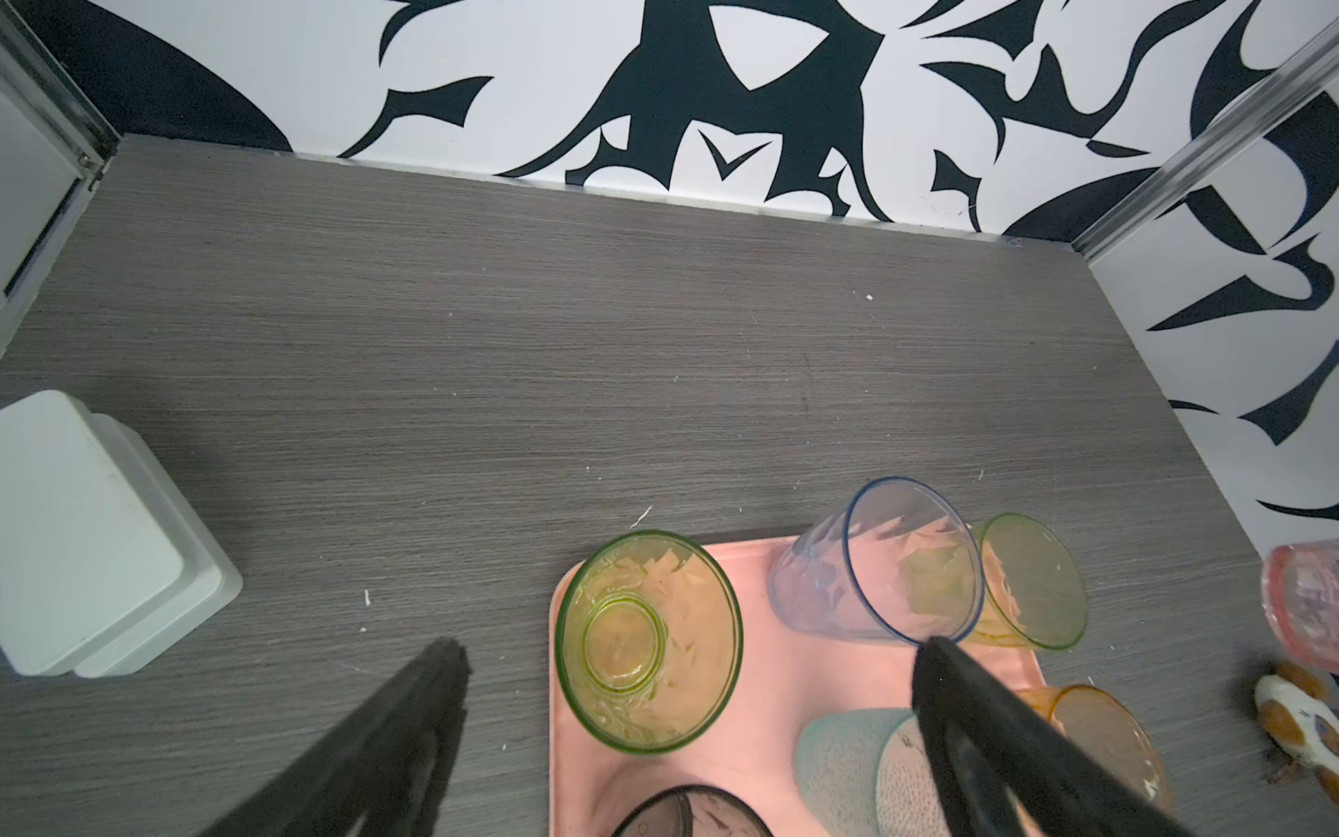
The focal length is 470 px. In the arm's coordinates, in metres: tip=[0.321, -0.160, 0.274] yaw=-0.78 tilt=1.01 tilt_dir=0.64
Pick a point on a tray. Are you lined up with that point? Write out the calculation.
Tray: pixel (806, 675)
Spot straight below the gripper: (593, 687)
Gap right in the picture ≈ 0.156 m
Gap up in the picture ≈ 0.007 m
Picture right, in the arm's axes = (cos(yaw), sin(yaw)) = (cos(-0.78), sin(-0.78)) = (0.711, -0.703)
Picture up, in the arm's axes = (-sin(yaw), cos(yaw)) = (0.703, 0.711)
Move = gap right × picture right + gap up × picture up = 0.156 × (0.711, -0.703) + 0.007 × (0.703, 0.711) = (0.116, -0.105) m
New position = tip + move = (0.321, -0.160) + (0.116, -0.105) = (0.437, -0.265) m
Length of the move = √(0.116² + (-0.105)²) = 0.156 m
Lined up (within 0.02 m)? 0.156 ≥ 0.02, so no
